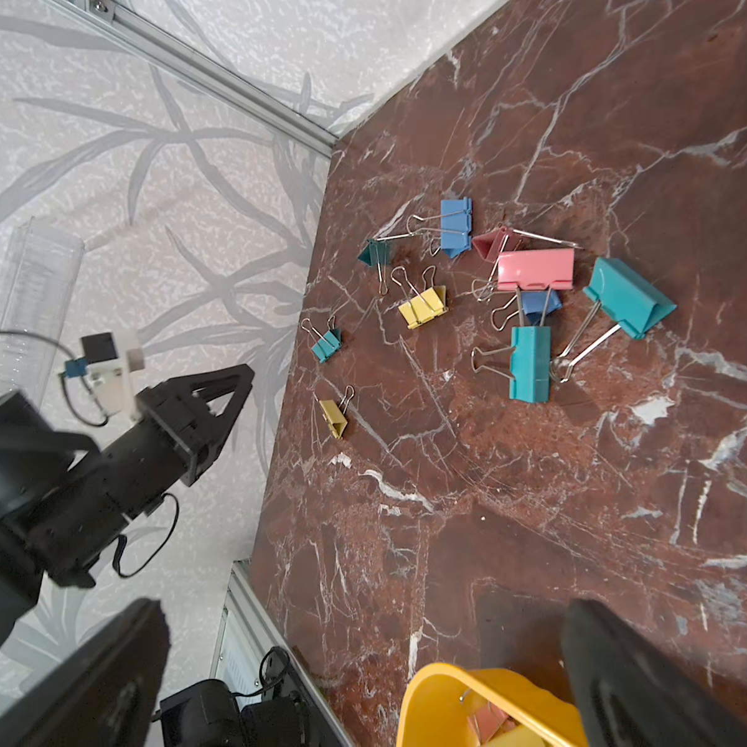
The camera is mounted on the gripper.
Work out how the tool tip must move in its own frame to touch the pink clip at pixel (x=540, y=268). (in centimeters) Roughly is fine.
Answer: Travel 13cm to the right, 2cm up and 24cm forward.
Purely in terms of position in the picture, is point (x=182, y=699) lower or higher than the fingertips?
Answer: Point (x=182, y=699) is lower in the picture.
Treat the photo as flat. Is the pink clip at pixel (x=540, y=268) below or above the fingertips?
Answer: The pink clip at pixel (x=540, y=268) appears above the fingertips in the photo.
